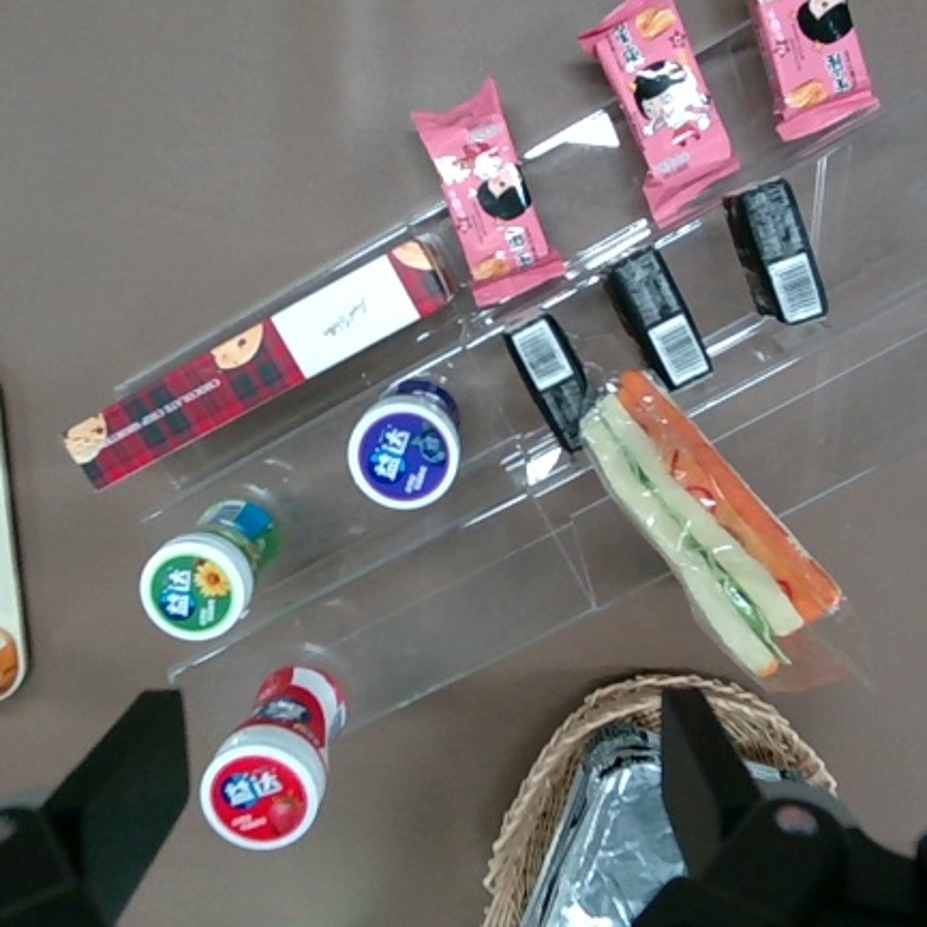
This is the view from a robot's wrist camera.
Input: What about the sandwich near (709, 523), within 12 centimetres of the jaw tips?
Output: No
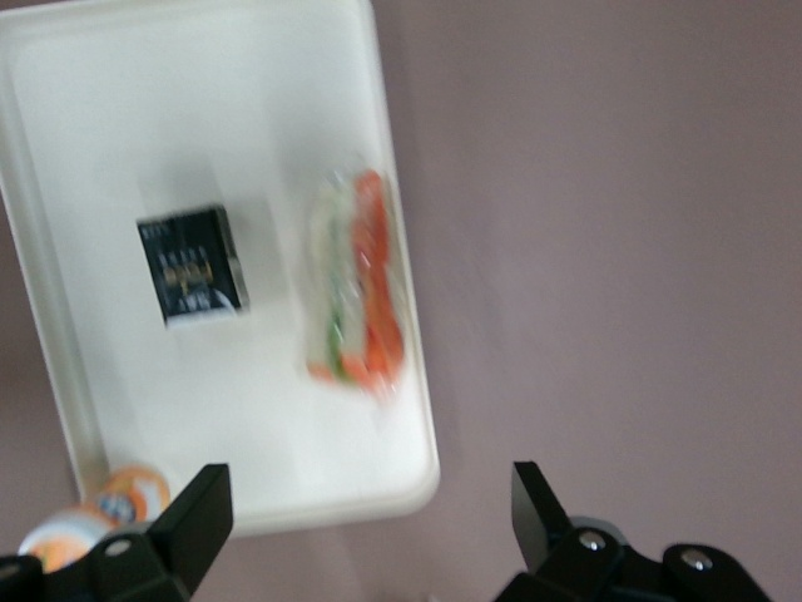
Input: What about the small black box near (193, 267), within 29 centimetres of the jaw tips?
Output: Yes
